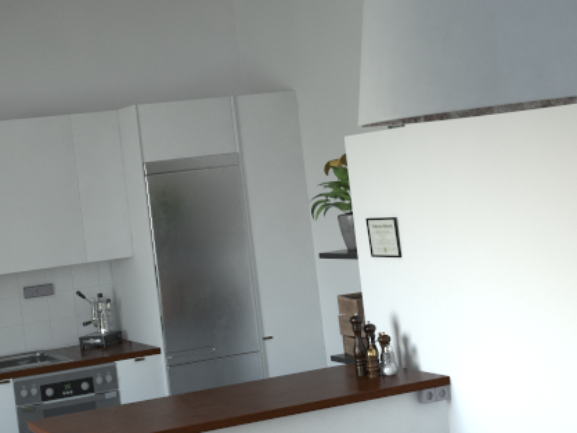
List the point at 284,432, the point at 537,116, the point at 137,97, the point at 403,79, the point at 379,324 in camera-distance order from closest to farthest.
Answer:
the point at 403,79, the point at 537,116, the point at 284,432, the point at 379,324, the point at 137,97

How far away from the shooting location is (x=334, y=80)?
7237mm

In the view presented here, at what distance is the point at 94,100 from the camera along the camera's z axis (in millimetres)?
7865

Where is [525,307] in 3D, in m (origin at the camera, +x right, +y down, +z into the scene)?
(0.90, 0.35, 4.84)

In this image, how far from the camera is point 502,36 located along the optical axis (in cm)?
273

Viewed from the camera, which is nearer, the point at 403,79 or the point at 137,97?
the point at 403,79

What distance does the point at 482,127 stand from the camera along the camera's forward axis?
195 inches

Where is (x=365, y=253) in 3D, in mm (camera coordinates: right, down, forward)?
(360, 176, 5865)

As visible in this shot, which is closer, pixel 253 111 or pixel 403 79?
pixel 403 79

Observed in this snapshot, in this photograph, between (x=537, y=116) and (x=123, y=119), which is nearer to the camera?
(x=537, y=116)

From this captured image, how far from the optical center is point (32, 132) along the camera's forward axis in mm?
7206

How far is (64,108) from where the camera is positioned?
25.5 ft

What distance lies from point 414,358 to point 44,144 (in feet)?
9.21

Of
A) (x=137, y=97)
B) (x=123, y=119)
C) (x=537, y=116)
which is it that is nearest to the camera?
(x=537, y=116)

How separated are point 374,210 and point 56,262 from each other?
2351 millimetres

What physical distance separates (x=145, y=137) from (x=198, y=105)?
0.39 meters

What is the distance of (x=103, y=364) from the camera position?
7.08 m

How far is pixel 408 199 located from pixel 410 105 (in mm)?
2684

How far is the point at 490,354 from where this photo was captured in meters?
5.08

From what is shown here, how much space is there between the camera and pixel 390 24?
287cm

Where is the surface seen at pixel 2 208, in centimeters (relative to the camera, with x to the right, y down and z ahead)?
(-169, -5, 711)

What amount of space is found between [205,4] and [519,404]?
13.7 ft

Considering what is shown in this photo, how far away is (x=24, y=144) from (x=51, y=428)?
2.58 metres
